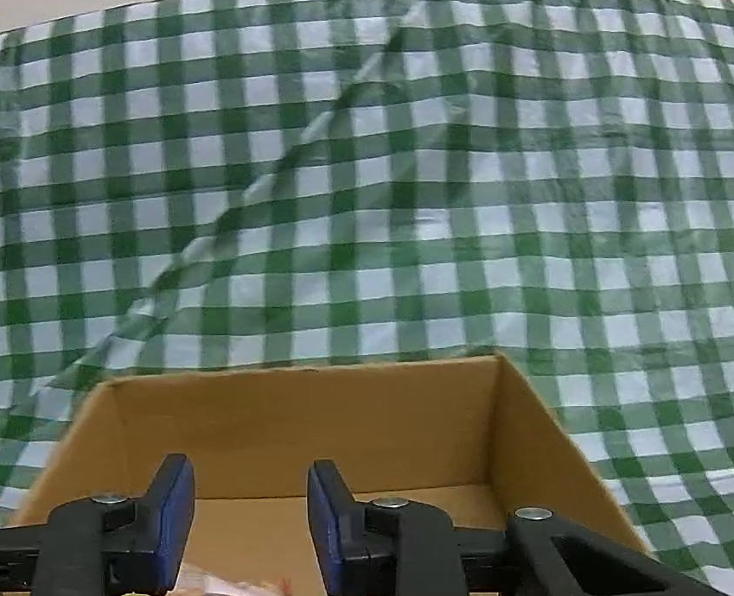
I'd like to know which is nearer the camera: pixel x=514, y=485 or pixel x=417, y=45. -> pixel x=514, y=485
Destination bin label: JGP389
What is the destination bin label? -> JGP389
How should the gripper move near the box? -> Lower it slowly between the side walls so it doesn't bump or bend the cardboard.
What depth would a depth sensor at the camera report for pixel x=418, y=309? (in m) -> 0.595
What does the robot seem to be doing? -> It seems to be reaching into an open box with its gripper, perhaps to pick up or put down an item.
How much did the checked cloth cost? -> I can't tell the cloth's price from a photo.
